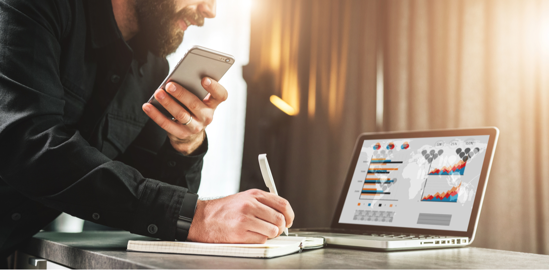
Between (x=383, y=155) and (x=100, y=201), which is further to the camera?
(x=383, y=155)

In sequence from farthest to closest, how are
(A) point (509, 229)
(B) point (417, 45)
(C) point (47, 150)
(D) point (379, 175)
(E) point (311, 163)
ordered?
(E) point (311, 163)
(B) point (417, 45)
(A) point (509, 229)
(D) point (379, 175)
(C) point (47, 150)

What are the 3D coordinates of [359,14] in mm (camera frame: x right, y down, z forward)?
(414, -588, 1808)

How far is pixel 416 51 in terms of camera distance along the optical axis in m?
1.59

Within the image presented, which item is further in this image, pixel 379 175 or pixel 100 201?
pixel 379 175

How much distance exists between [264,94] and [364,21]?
0.64 m

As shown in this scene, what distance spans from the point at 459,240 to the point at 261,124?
4.47 feet

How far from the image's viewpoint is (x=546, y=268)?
50 centimetres

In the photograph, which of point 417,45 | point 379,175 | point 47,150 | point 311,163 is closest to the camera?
point 47,150

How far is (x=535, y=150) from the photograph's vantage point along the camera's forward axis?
4.25ft

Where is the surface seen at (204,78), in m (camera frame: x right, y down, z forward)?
(-0.15, -0.12, 0.78)

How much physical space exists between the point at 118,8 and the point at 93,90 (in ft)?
0.98

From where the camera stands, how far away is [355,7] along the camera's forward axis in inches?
71.9

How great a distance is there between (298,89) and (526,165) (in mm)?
1083

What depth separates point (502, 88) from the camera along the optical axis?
1367 millimetres

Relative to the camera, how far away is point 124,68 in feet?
3.48

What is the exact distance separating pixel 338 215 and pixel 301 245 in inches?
17.1

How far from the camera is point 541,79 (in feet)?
4.27

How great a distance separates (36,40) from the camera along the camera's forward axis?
2.33ft

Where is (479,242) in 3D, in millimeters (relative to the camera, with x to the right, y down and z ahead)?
(743, 389, 1343)

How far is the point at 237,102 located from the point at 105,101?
1.03 meters

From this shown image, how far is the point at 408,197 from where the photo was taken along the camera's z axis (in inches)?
36.6
